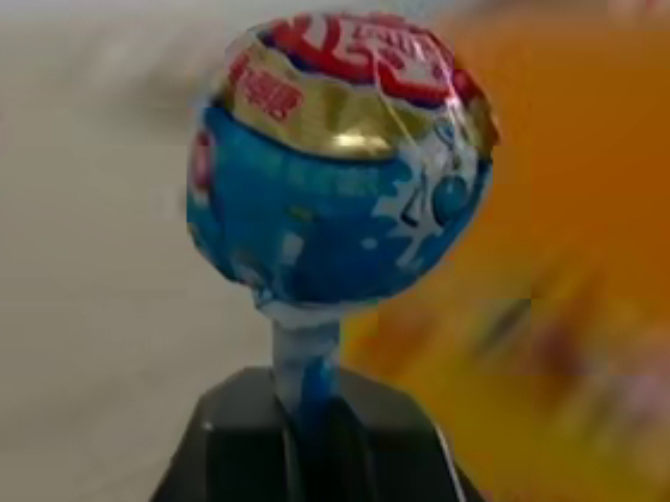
<question>Along the viewing direction, how far away is the blue-stick lollipop at (340, 161)? Tell me briefly.</question>
<answer>7.6 cm or so.</answer>
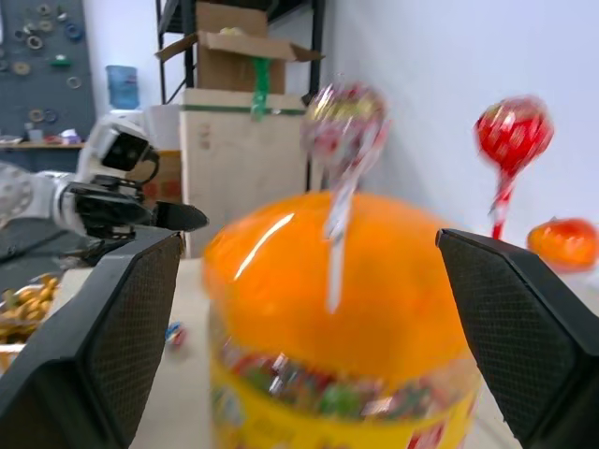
<question>Along the viewing direction, how far away is the point at (150, 166)? Tell me briefly.</question>
<answer>40.3 cm or so.</answer>
